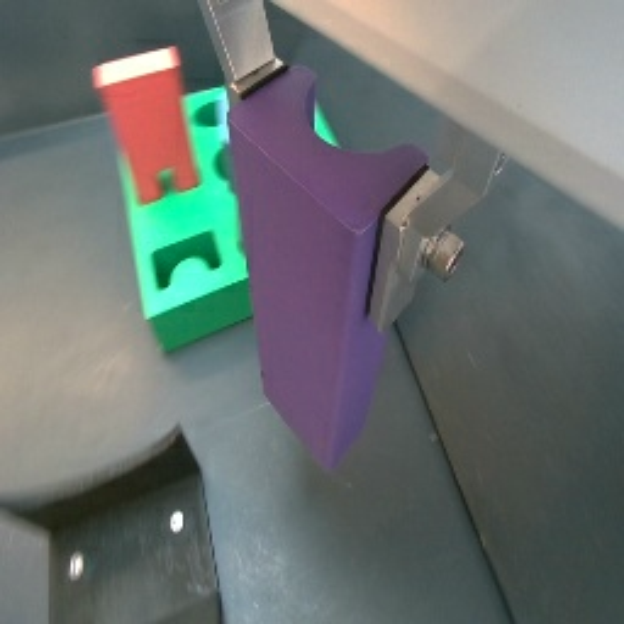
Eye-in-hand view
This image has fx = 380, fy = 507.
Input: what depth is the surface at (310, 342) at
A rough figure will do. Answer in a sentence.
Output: As far as I can tell, the surface at (310, 342) is 158 mm from the camera.
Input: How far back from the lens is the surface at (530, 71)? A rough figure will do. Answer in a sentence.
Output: The surface at (530, 71) lies at roughly 61 mm from the camera.
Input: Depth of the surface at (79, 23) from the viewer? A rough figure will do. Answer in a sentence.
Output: Looking through the camera, the surface at (79, 23) is about 472 mm away.
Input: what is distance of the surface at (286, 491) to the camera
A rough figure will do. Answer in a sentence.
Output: In camera coordinates, the surface at (286, 491) has a depth of 321 mm.
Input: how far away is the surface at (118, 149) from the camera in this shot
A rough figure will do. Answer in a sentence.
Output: The depth of the surface at (118, 149) is 496 mm.
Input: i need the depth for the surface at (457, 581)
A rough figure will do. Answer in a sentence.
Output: The z-distance from the camera to the surface at (457, 581) is 295 mm.
